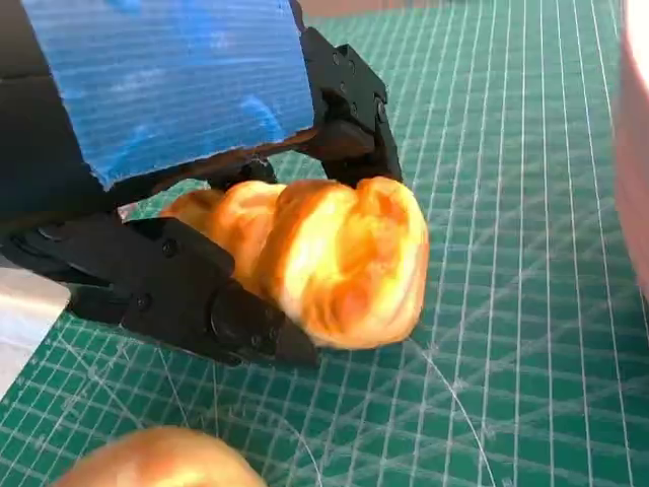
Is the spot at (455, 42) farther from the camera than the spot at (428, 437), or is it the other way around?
The spot at (455, 42) is farther.
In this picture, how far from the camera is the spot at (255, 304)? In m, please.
Depth: 0.100 metres.
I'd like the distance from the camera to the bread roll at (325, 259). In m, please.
0.125 metres or so.
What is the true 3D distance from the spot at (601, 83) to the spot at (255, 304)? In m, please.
My estimate is 0.227 metres.
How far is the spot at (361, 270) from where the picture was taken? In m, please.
Roughly 0.121 metres from the viewpoint.
